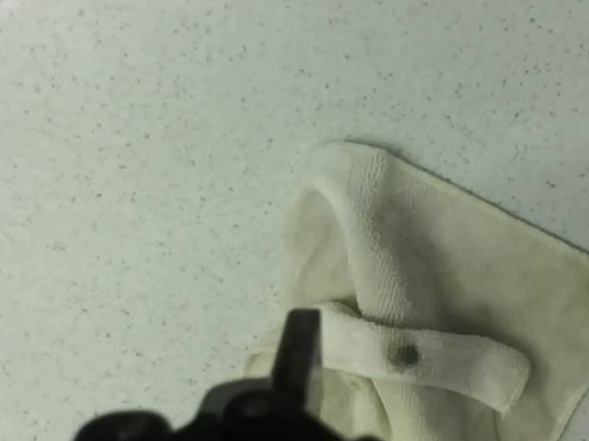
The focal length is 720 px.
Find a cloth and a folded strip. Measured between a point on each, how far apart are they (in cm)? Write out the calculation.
Cloth: at (389, 263), depth: about 32.1 cm
Folded strip: at (467, 366), depth: about 33.8 cm
Offset across the image: about 6.2 cm
Depth offset = 33.8 - 32.1 = 1.7 cm
Straight-line distance = sqrt(offset across the image^2 + depth offset^2) = sqrt(6.2^2 + 1.7^2) = 6.4 cm
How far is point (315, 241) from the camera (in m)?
0.35
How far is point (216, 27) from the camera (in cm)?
32.5
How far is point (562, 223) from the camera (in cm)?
34.6
